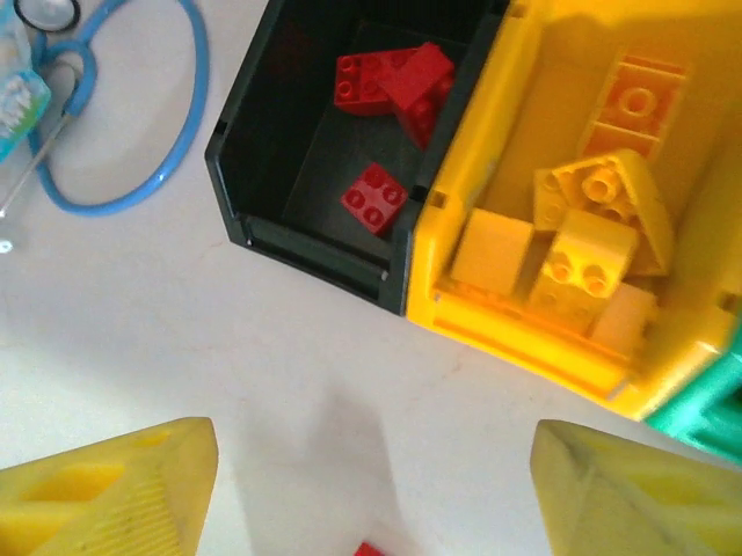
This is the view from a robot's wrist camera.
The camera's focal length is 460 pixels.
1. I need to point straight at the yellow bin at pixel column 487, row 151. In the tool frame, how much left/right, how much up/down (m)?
Go 0.053 m right and 0.030 m up.
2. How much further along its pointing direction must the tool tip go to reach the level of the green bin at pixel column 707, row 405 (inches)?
Around 2.8 in forward.
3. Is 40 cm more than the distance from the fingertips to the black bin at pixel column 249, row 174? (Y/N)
Y
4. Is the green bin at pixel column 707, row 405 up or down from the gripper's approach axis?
Move the gripper down.
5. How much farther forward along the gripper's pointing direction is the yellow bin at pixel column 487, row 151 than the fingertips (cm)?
Around 14.8 cm to go.
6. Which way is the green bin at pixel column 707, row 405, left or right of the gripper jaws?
Right, judging by the image.
